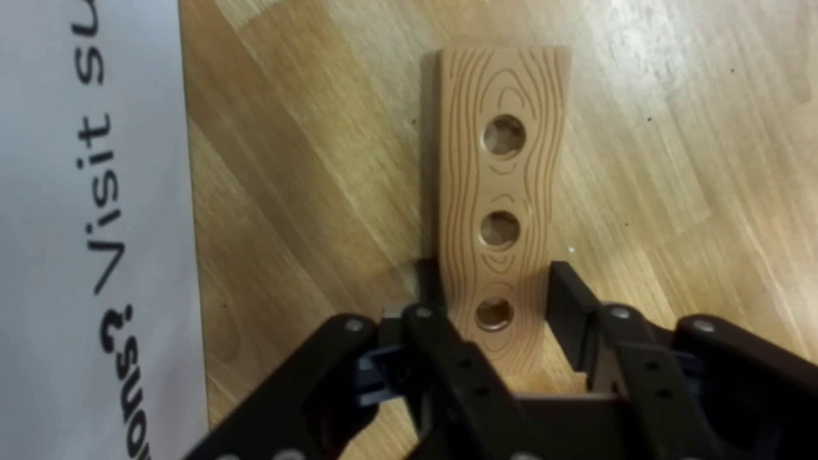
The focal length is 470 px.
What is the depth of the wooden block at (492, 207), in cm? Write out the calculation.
True span ≈ 3.6 cm
Opposite edges: (437, 203), (551, 213)
Apparent span = √((551 - 437)² + (213 - 203)²) = 114 px
Distance = focal length × true span / apparent span = 470 × 3.6 / 114 = 14.8 cm
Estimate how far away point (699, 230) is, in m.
0.165
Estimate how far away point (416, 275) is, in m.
0.167
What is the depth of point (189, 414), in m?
0.163
